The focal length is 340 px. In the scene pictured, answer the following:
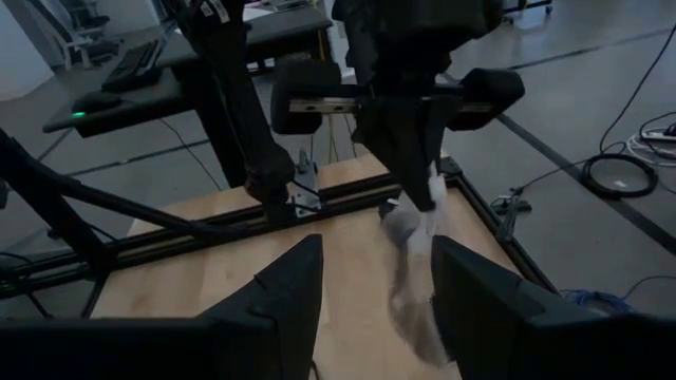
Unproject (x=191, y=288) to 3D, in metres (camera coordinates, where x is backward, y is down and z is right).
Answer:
(-0.612, 0.175, -0.268)

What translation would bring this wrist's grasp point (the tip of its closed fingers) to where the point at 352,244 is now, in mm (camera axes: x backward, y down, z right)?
(-522, 79, 10)

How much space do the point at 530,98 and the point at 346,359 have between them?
252.7 cm

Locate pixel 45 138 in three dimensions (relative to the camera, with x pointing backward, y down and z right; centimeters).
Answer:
(-315.2, -48.7, -274.8)

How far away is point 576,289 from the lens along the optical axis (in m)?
1.25

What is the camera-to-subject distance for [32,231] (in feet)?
6.59

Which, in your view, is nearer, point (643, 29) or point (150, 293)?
point (150, 293)

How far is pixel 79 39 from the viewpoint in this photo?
3.82 m

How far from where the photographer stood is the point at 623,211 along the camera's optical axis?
149.8 cm

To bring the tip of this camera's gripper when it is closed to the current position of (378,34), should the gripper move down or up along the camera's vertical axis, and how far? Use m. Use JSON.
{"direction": "up", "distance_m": 0.125}

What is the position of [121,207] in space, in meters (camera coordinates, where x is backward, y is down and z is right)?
(-0.601, 0.029, -0.388)

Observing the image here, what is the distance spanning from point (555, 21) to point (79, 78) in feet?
18.52

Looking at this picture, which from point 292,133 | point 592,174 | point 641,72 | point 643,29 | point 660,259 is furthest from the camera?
point 643,29

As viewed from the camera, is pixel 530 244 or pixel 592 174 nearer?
pixel 530 244

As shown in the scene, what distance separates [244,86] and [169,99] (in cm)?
48.1

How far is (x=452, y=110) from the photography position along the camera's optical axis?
0.24 metres

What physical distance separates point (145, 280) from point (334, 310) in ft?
1.25

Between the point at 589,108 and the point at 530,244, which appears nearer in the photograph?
the point at 530,244

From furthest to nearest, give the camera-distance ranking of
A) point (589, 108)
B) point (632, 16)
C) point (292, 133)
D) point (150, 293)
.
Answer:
1. point (632, 16)
2. point (589, 108)
3. point (150, 293)
4. point (292, 133)

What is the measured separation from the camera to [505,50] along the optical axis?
3.21 metres

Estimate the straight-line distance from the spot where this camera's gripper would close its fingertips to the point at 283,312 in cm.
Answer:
5.1

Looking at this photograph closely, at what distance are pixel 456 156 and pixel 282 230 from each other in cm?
159.6

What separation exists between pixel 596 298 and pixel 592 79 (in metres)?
1.98

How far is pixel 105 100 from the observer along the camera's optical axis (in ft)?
2.87

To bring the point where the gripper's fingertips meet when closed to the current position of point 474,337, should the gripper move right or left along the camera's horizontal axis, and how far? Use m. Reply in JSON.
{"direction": "right", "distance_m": 0.019}

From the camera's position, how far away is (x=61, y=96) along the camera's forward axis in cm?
399.6

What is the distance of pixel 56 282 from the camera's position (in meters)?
0.68
